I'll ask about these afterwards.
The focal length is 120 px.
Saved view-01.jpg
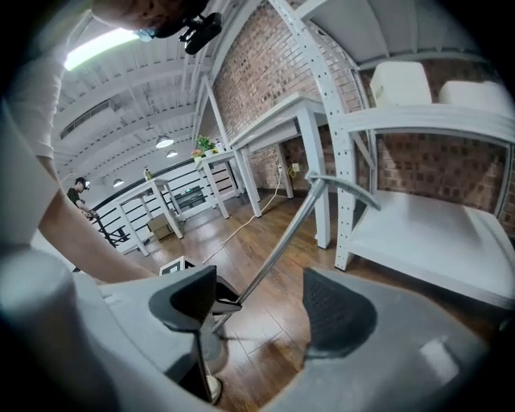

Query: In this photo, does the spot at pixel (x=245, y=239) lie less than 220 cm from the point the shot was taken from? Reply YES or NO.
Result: YES
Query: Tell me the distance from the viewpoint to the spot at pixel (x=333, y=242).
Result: about 63.5 cm
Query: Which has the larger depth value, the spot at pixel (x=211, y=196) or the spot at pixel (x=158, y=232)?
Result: the spot at pixel (x=211, y=196)
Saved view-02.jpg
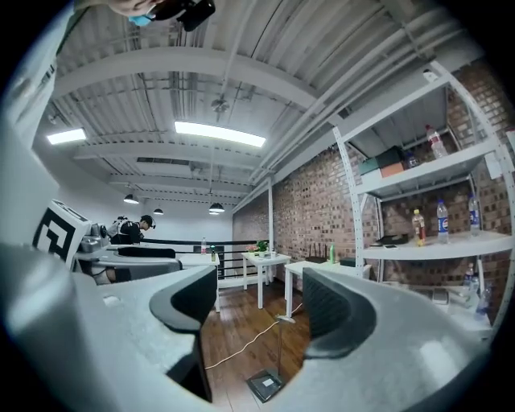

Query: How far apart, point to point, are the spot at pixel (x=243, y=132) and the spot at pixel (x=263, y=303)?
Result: about 246.6 cm
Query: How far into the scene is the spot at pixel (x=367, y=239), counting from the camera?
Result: about 102.2 cm
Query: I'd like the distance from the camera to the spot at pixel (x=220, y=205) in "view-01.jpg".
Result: about 138.1 cm
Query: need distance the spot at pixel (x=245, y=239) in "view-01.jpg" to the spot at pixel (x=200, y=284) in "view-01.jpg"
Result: about 89.4 cm
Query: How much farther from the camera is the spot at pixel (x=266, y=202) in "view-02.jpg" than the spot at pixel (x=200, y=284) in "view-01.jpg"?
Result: 329.5 cm
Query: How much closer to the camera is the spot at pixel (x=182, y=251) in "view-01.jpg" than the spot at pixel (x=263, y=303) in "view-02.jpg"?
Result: 59.7 cm
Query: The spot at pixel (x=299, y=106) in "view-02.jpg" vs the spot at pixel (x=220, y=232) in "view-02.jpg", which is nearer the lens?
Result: the spot at pixel (x=299, y=106) in "view-02.jpg"
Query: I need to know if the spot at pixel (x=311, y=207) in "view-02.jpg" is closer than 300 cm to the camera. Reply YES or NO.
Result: YES
